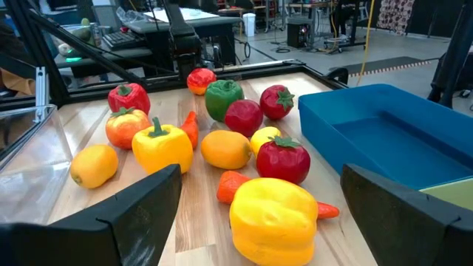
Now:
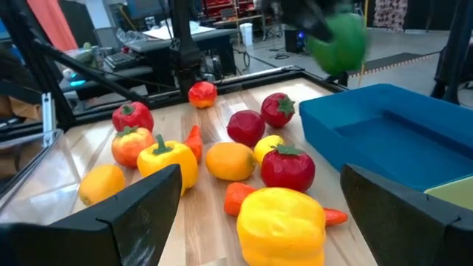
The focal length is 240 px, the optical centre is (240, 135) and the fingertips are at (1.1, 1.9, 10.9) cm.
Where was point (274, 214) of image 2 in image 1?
[268, 204]
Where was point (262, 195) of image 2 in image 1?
[257, 185]
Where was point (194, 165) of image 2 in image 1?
[189, 150]
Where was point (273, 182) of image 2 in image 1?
[268, 173]
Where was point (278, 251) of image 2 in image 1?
[269, 240]
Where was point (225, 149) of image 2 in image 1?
[221, 137]
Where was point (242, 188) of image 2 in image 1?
[237, 176]
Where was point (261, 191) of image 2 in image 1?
[256, 180]
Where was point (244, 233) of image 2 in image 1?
[237, 220]
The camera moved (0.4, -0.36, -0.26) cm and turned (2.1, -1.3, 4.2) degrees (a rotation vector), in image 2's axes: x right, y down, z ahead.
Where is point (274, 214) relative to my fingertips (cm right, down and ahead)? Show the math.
Same point in image 1: (268, 204)
Lens distortion: small
Without the rotation = (268, 204) rotated by (-2.1, 1.3, -4.2) degrees = (279, 211)
Shift in x = 279 - 274 = 5 px, too small to triangulate
Estimated depth ≈ 21.0 cm
Right of the camera = (x - centre x) · depth / focal length = (274 - 240) · 21.0 / 240 = 3.0 cm
Down from the camera = (y - centre y) · depth / focal length = (214 - 135) · 21.0 / 240 = 6.9 cm
From the fingertips = (right, down, depth) - fingertips = (3.0, 6.9, 21.0) - (1.1, 1.9, 10.9) = (1.9, 5.0, 10.1) cm
Is that point where the fingertips would close? no
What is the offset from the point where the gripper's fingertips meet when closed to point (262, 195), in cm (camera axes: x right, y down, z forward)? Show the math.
Same point in image 1: (257, 185)
Lens distortion: small
Without the rotation = (257, 185) rotated by (-2.1, 1.3, -4.2) degrees = (267, 193)
Shift in x = 267 - 262 = 5 px, too small to triangulate
Estimated depth ≈ 23.4 cm
Right of the camera = (x - centre x) · depth / focal length = (262 - 240) · 23.4 / 240 = 2.1 cm
Down from the camera = (y - centre y) · depth / focal length = (195 - 135) · 23.4 / 240 = 5.8 cm
From the fingertips = (right, down, depth) - fingertips = (2.1, 5.8, 23.4) - (1.1, 1.9, 10.9) = (1.0, 3.9, 12.5) cm
Is that point where the fingertips would close? no
